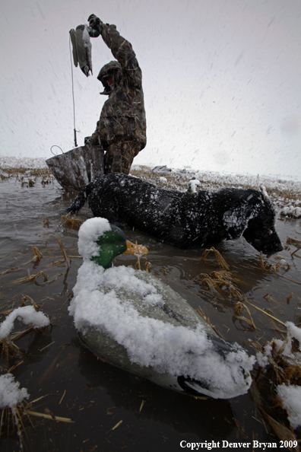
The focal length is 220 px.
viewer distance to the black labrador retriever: 110.0 centimeters
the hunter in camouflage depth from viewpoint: 199.9 centimeters
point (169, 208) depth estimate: 111.5 centimeters
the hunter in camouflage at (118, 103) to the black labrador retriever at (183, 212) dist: 145.7 centimeters
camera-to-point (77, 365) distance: 58.1 centimeters
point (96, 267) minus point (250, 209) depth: -38.4 centimeters
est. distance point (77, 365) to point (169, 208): 76.2 centimeters
